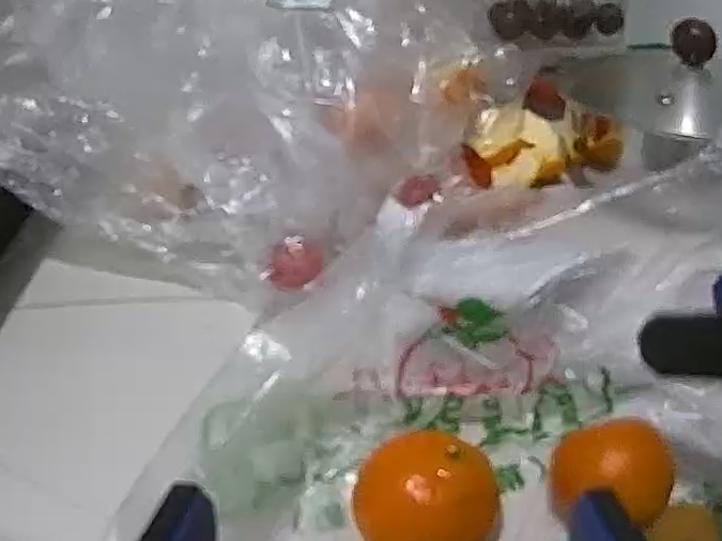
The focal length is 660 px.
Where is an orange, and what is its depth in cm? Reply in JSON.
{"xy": [423, 490], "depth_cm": 18.4}
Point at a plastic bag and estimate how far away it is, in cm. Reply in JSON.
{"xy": [190, 70], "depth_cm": 28.1}
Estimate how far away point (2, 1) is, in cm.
37.9
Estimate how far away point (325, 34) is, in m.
0.304
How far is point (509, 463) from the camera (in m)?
0.232
